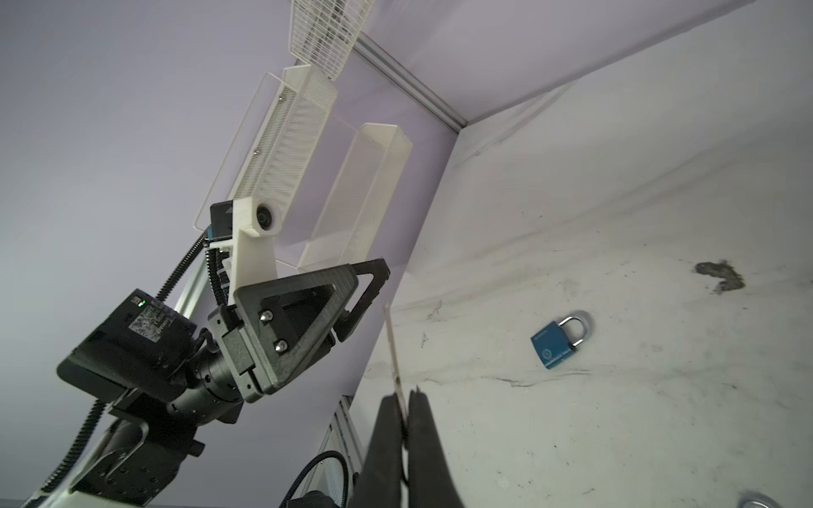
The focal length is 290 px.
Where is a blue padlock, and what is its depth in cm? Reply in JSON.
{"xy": [551, 343], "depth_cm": 31.5}
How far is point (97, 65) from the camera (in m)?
0.477
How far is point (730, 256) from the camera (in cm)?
23.3
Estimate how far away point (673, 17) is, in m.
0.352
